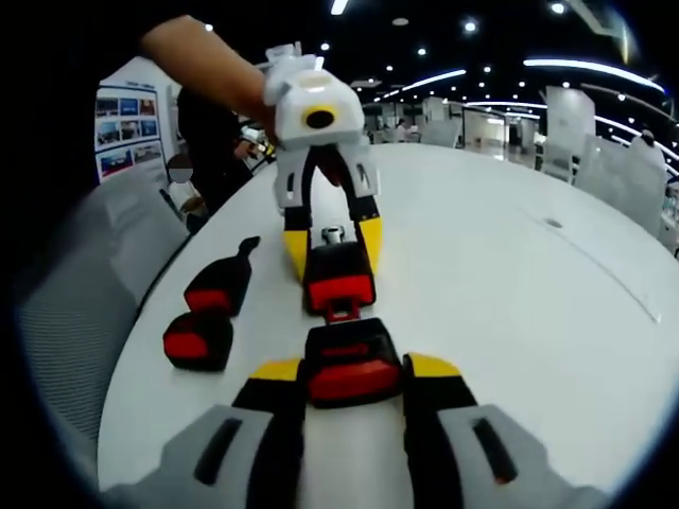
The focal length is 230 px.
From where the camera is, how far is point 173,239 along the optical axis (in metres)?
0.313

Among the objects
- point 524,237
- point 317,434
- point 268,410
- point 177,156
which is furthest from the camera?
point 177,156

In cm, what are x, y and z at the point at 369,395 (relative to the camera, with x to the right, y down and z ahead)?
(1.1, 6.7, 9.7)

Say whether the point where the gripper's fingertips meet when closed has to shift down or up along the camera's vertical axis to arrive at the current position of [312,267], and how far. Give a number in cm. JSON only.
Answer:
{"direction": "up", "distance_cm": 5.6}

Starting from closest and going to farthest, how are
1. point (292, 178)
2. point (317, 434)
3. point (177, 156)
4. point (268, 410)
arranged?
point (268, 410), point (317, 434), point (292, 178), point (177, 156)

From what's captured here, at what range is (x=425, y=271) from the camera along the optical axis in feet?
0.648

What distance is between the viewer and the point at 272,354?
0.138 m

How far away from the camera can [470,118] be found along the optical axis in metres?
4.362

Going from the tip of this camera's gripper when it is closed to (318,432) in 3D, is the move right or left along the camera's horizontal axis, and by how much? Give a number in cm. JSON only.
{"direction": "left", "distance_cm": 1.9}

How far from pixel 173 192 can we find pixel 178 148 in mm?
860

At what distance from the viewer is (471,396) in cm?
6.2

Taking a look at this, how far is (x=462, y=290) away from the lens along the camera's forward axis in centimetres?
17.1

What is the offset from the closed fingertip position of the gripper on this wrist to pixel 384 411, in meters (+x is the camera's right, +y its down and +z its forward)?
(0.016, 0.020, -0.026)

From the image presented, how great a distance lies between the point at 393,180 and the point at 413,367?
0.478 m

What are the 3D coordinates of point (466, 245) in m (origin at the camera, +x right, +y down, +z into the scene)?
(0.134, -0.016, 0.228)

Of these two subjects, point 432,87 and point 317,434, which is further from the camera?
point 432,87

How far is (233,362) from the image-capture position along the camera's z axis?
13.2cm

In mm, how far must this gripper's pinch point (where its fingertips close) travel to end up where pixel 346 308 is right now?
44

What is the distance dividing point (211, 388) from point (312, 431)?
76 mm

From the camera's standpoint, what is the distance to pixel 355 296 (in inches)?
6.17

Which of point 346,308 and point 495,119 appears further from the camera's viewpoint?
point 495,119

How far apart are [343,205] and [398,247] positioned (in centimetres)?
17.1

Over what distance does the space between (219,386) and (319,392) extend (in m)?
0.078

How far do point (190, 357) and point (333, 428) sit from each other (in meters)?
0.101

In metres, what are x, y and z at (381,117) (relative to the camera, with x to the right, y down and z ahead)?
(0.919, -3.844, 5.102)

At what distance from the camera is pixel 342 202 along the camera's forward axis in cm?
39.4

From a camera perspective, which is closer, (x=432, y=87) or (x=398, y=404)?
(x=398, y=404)
